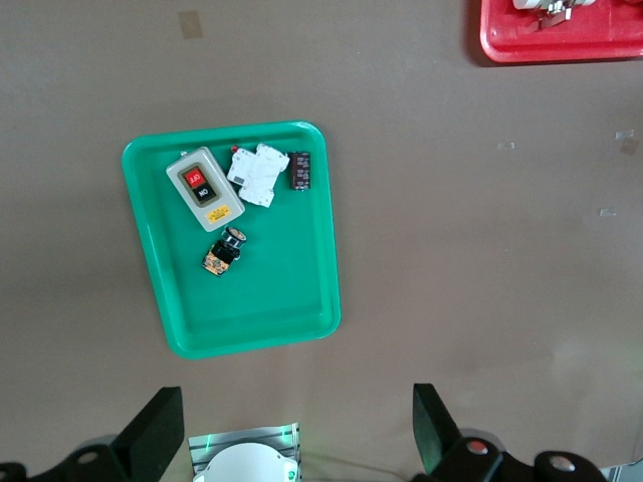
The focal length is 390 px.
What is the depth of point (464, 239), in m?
0.642
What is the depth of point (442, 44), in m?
0.537
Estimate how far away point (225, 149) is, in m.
0.524
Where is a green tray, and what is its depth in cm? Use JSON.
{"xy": [275, 298], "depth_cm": 61.6}
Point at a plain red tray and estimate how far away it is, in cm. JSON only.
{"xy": [604, 29], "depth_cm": 56.7}
